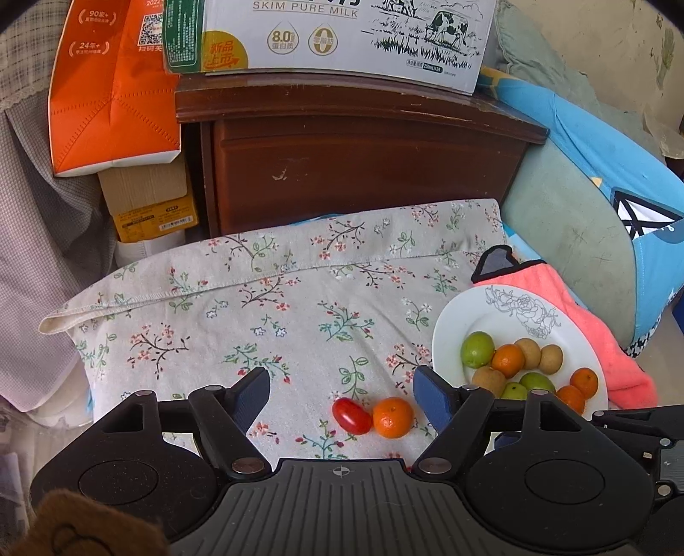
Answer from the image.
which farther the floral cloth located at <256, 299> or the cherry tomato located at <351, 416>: floral cloth
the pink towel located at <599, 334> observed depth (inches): 11.1
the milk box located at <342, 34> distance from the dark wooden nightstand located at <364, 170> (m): 0.156
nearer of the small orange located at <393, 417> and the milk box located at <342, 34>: small orange
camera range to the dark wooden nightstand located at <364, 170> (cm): 32.6
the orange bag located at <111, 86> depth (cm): 22.5
